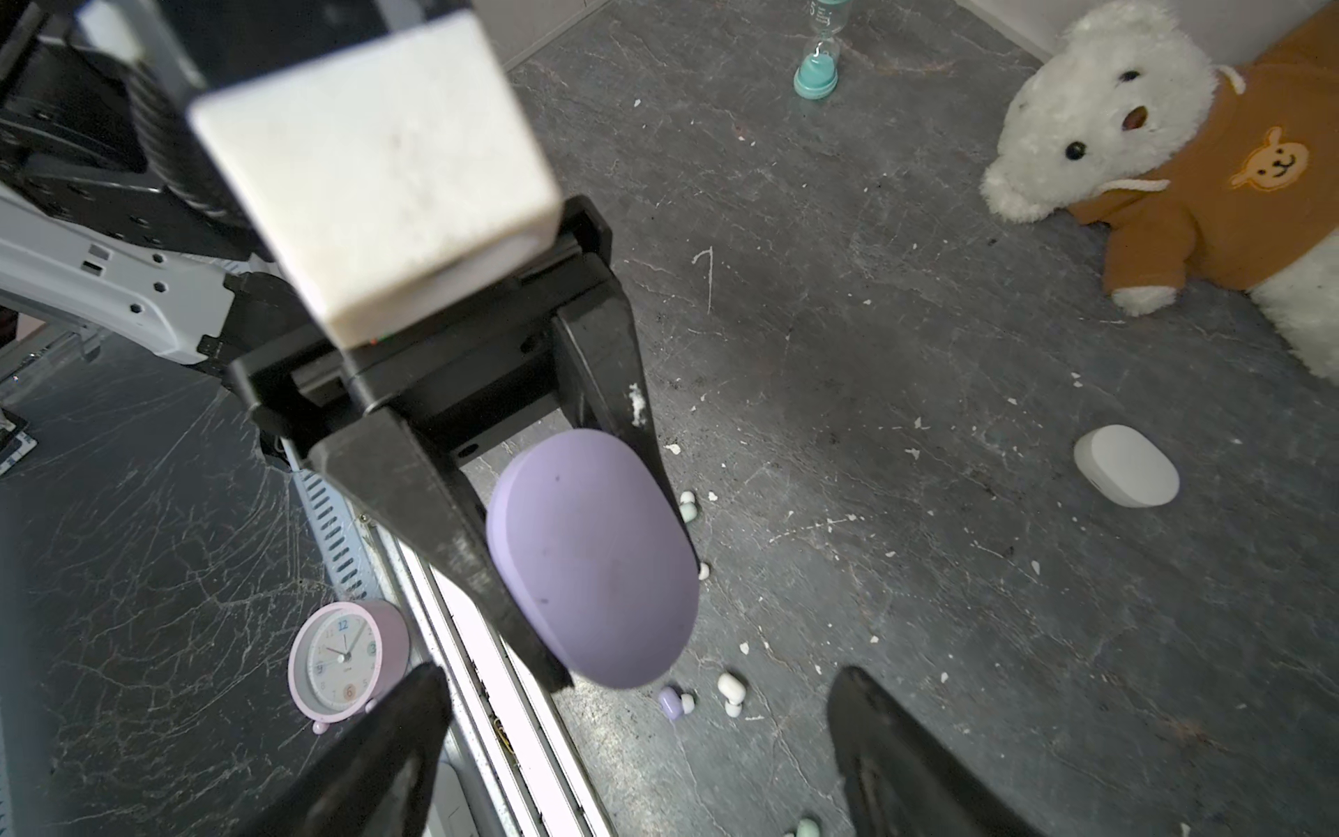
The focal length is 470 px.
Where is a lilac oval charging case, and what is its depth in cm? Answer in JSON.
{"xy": [590, 559], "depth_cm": 10.6}
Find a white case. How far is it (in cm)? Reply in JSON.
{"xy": [1127, 464], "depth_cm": 34.1}
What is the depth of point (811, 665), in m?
0.358
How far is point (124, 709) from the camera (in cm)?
42.6
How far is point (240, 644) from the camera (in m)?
0.426
